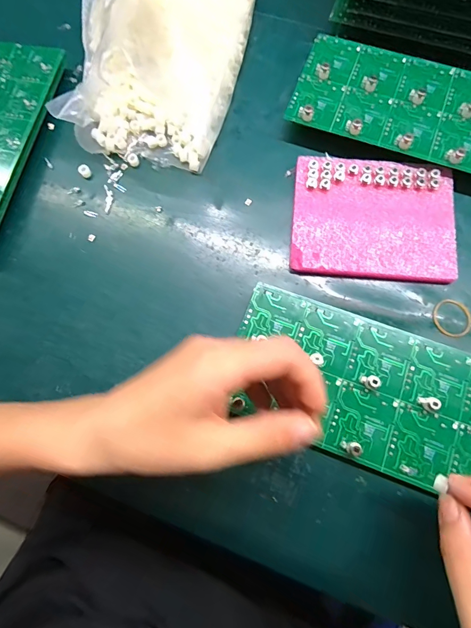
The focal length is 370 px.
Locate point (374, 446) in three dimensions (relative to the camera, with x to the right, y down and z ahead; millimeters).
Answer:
(104, 98, 275)

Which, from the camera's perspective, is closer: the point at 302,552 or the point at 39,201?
the point at 302,552

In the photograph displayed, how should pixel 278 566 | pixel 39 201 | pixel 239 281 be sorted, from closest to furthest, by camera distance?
1. pixel 278 566
2. pixel 239 281
3. pixel 39 201

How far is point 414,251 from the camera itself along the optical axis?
30.7 cm

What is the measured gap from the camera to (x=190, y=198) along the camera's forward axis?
1.131ft

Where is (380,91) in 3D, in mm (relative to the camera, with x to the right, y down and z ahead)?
(137, -210, 330)

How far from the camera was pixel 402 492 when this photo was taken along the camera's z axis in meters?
0.272

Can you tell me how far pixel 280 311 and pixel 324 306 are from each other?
37 mm

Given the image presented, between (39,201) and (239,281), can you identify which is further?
(39,201)

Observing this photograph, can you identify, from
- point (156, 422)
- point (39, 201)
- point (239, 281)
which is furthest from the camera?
point (39, 201)

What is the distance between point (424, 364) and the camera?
28.7cm

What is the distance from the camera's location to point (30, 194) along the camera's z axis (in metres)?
0.360

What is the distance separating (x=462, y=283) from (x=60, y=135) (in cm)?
41.4

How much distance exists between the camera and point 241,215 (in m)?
0.338

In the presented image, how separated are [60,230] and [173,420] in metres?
0.246

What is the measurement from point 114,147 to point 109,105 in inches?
1.54

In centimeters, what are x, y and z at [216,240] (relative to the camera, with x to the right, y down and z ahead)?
(-1.7, -6.8, 33.4)

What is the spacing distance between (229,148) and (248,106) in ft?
0.172

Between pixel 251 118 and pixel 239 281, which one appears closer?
pixel 239 281

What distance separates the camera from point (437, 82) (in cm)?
32.8

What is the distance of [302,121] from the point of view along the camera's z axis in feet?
1.084

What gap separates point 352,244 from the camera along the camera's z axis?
0.312 metres

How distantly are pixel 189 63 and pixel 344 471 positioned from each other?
37.3cm
